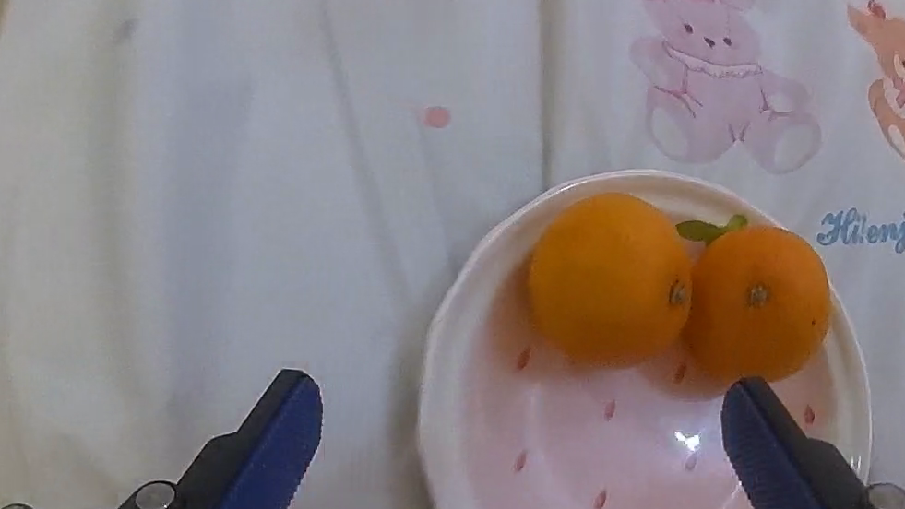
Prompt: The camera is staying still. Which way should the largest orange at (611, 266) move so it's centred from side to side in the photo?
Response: left

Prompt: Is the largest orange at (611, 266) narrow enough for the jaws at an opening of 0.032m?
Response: no

